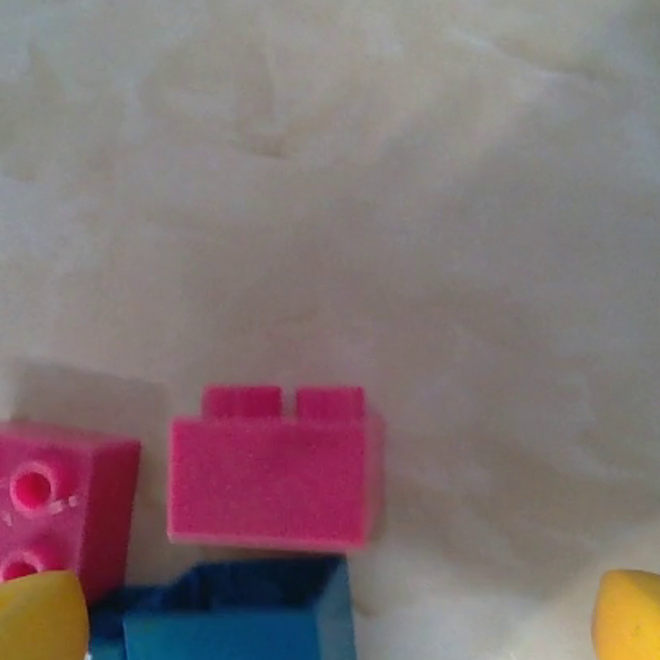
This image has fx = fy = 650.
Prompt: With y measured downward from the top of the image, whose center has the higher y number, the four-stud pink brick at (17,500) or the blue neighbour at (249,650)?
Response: The blue neighbour.

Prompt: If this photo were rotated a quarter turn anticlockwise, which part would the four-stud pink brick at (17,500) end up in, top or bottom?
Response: Bottom.

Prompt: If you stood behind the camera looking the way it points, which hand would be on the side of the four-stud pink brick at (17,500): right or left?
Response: Left.

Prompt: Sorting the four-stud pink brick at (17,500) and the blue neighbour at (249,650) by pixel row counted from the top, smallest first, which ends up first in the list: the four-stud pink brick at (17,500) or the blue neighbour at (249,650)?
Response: The four-stud pink brick.

